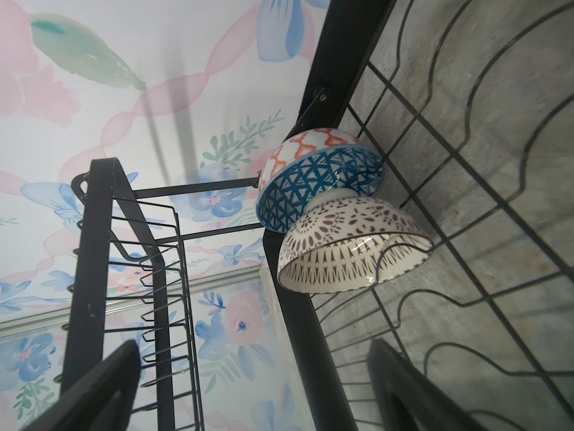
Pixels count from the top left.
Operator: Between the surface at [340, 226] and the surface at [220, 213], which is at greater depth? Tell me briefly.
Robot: the surface at [220, 213]
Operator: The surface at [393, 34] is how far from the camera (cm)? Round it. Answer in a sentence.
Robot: It's about 18 cm away.
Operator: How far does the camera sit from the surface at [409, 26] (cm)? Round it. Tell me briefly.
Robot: 17 cm from the camera.
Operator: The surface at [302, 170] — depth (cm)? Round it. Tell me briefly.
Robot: Roughly 19 cm.
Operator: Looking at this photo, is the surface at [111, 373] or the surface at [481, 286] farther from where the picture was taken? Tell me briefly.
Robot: Probably the surface at [481, 286].
